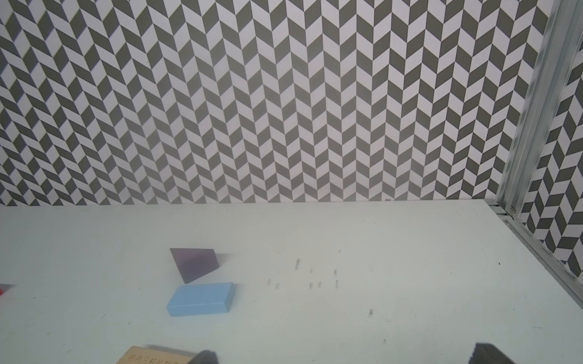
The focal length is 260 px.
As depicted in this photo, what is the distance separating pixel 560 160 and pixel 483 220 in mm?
125

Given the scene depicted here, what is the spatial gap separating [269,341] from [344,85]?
0.355 m

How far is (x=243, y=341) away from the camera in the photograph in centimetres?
23.7

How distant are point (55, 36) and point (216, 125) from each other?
0.841 ft

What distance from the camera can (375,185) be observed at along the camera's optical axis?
47.5 centimetres

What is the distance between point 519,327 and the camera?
218mm

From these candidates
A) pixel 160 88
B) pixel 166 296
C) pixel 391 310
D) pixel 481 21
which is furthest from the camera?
pixel 160 88

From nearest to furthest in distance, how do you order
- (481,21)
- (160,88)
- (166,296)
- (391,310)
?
(391,310)
(166,296)
(481,21)
(160,88)

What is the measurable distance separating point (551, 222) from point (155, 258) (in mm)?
572

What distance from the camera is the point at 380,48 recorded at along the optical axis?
0.394 metres

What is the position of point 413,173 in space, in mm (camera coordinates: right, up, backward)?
(226, 13, -459)

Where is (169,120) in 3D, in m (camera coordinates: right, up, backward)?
(-0.209, 0.097, -0.478)

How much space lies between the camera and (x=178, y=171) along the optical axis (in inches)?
20.17

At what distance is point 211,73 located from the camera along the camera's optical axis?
437 millimetres

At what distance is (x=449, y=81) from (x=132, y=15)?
48.7 centimetres

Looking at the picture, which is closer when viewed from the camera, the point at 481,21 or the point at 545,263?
the point at 545,263

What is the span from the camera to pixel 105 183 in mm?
536

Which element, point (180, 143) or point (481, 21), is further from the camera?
point (180, 143)

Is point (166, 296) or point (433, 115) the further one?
point (433, 115)

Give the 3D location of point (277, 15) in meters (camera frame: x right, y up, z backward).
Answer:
(-0.017, 0.224, -0.395)

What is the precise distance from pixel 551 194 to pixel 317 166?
1.196 feet

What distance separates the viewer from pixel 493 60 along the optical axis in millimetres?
376

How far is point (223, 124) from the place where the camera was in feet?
1.548
